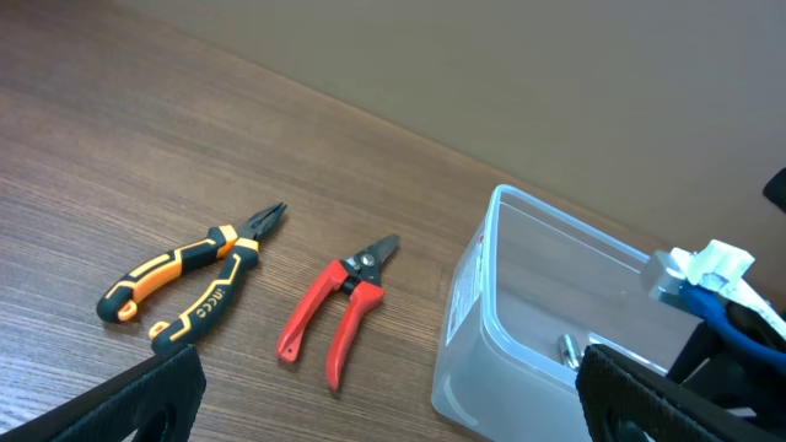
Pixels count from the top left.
- hmm, the pliers at [227, 243]... left of my hand or right?
= left
- L/R offset to the container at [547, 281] from the tips? Give it in inches.
= right 5.6
- How far must I push the gripper forward so the fingertips line up with the container? Give it in inches. Digits only.
= 9.3
